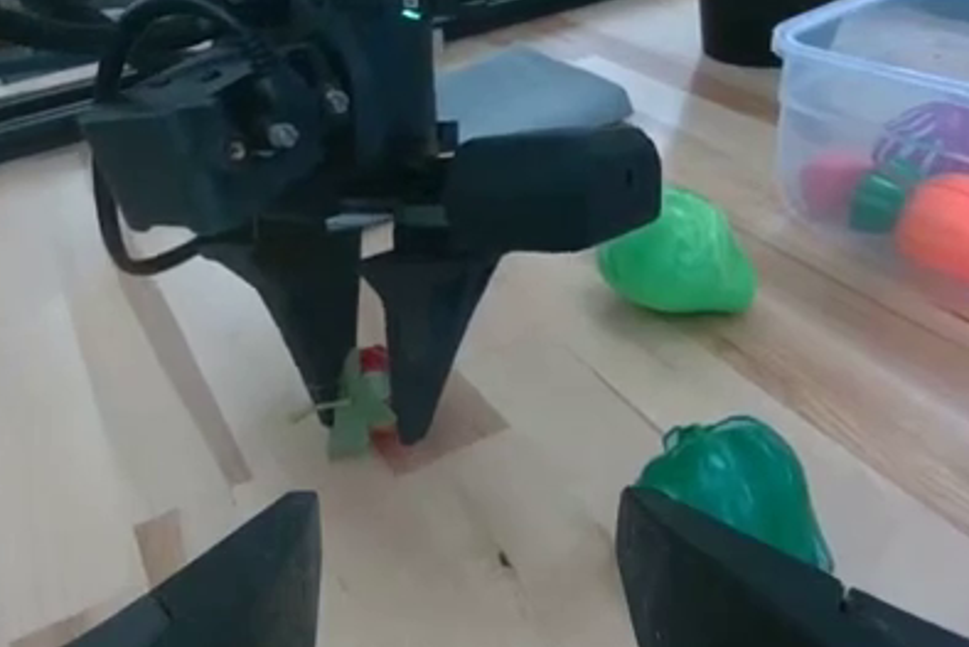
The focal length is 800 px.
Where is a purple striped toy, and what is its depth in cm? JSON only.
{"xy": [943, 134], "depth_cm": 29.2}
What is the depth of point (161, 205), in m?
0.216
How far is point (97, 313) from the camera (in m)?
0.379
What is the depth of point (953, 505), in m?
0.243
